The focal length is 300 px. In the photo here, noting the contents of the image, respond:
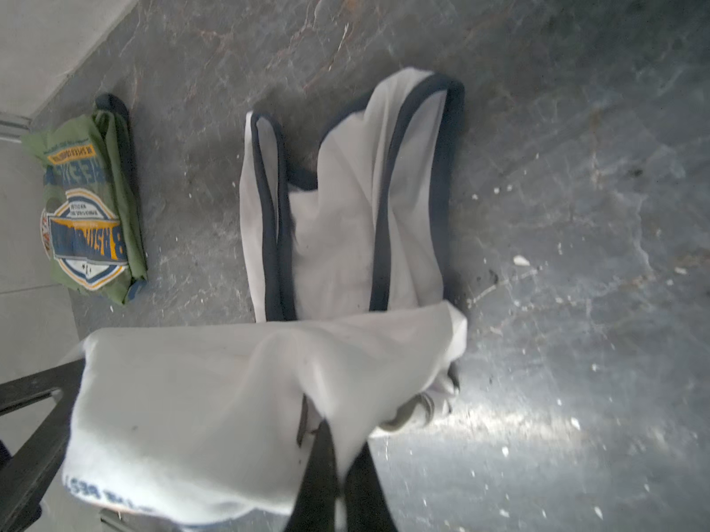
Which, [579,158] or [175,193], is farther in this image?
[175,193]

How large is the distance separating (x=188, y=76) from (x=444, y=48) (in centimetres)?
26.9

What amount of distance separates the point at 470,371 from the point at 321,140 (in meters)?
0.208

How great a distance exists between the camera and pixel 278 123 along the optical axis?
0.271m

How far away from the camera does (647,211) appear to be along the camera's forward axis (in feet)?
0.560

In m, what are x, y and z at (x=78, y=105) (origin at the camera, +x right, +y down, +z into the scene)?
(-0.402, -0.219, 0.422)

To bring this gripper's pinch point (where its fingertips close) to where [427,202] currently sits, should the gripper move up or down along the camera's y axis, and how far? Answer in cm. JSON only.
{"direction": "up", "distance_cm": 9.3}

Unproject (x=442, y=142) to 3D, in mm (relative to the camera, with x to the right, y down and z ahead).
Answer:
(61, -82, 211)

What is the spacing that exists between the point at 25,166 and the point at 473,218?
2.625 feet

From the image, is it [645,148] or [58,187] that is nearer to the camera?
[645,148]

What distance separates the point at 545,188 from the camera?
19.0cm

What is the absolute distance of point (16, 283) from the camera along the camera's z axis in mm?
526

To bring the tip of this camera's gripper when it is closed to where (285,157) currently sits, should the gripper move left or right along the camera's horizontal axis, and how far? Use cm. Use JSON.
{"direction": "left", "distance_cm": 5.9}

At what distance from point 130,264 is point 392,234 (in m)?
0.357

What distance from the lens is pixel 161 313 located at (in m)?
0.395

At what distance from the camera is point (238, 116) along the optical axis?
0.291 m

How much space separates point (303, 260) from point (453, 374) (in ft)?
0.504

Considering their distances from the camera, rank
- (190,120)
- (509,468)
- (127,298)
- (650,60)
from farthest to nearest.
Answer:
1. (127,298)
2. (190,120)
3. (509,468)
4. (650,60)

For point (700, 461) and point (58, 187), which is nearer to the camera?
point (700, 461)

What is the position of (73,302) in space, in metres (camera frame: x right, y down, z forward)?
(-0.502, 0.060, 0.518)

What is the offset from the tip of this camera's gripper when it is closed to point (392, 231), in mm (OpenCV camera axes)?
(30, -74, 123)

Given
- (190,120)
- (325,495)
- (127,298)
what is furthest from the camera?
(127,298)

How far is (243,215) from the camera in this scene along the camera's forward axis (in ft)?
0.971

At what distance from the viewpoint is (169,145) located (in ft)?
1.126

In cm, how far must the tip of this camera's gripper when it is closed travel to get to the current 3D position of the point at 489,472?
19.6

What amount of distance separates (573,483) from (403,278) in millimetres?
171

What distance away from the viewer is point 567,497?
0.208 metres
